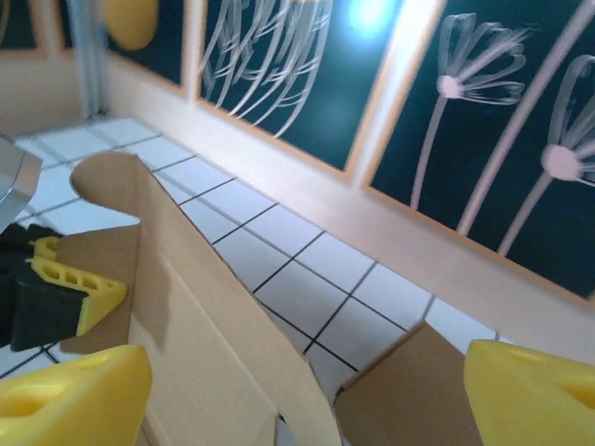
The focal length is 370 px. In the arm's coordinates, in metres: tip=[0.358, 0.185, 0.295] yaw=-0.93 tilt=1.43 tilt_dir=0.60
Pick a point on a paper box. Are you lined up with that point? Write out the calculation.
Paper box: pixel (214, 343)
Spot straight below the gripper: below the picture
Offset right in the picture ≈ -0.024 m
Offset up in the picture ≈ 0.068 m
Picture right, in the arm's axes = (cos(yaw), sin(yaw)) = (cos(-0.93), sin(-0.93)) = (0.598, -0.802)
Picture up, in the arm's axes = (-sin(yaw), cos(yaw)) = (0.802, 0.598)
Move = offset right × picture right + offset up × picture up = -0.024 × (0.598, -0.802) + 0.068 × (0.802, 0.598) = (0.040, 0.060) m
New position = tip + move = (0.358, 0.185) + (0.040, 0.060) = (0.398, 0.245) m
Length of the move = √(0.040² + 0.060²) = 0.072 m
Lined up (within 0.02 m)? 0.072 ≥ 0.02, so no
